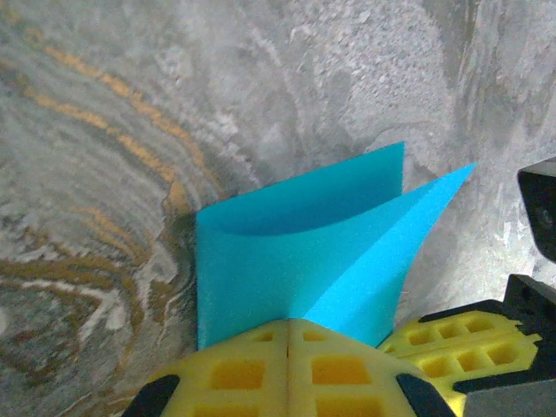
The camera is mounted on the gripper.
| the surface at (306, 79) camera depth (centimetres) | 8.7 |
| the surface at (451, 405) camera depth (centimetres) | 11.3 |
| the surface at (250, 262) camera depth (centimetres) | 8.1 |
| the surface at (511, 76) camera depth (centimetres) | 21.7 |
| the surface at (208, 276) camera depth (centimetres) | 7.4 |
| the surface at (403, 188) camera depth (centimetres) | 13.8 |
